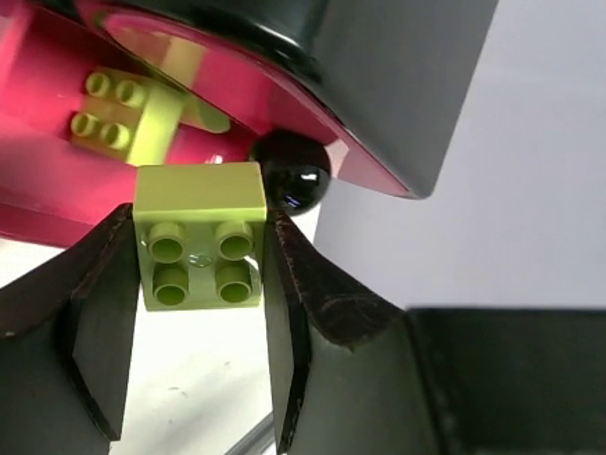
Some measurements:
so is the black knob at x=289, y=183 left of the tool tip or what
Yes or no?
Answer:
No
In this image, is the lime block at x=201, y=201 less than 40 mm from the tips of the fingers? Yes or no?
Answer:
Yes
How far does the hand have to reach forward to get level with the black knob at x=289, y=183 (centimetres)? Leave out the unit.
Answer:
2.5
